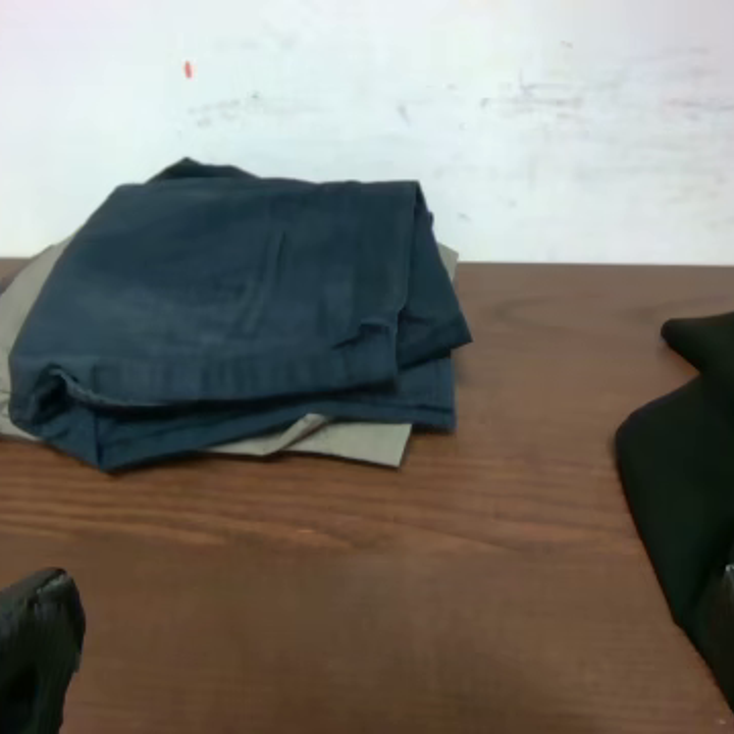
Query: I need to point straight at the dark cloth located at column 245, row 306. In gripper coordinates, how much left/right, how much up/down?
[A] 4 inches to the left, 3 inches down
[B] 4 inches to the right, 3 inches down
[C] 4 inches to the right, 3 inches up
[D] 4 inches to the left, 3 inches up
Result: A
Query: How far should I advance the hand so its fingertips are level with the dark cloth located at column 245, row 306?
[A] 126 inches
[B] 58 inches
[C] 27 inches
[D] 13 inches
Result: D
